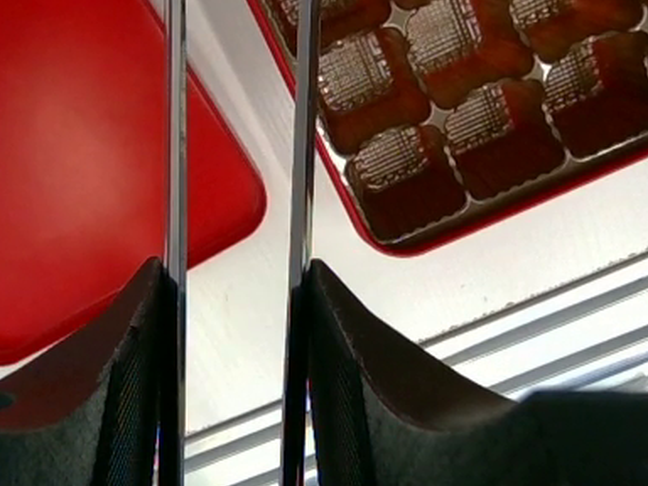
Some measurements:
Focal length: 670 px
Distance from camera: which is greater, the surface at (625, 265) or the surface at (78, 132)?
A. the surface at (78, 132)
B. the surface at (625, 265)
=> B
What's the camera's distance to the surface at (7, 392)?
A. 7.5cm
B. 11.9cm
=> A
From the camera, how far is the surface at (228, 167)?
A. 21.7cm
B. 46.2cm
C. 31.7cm
D. 67.4cm
=> C
Which of the surface at (70, 259) and the surface at (586, 459) is at the front, depth-wise?
A. the surface at (586, 459)
B. the surface at (70, 259)
=> A
The surface at (405, 125) closer than 10cm to the lens?
A. Yes
B. No
=> B
Give an estimate of the distance between the surface at (70, 259) and the surface at (586, 459).
A. 33.0cm
B. 47.6cm
C. 22.9cm
D. 15.9cm
=> A
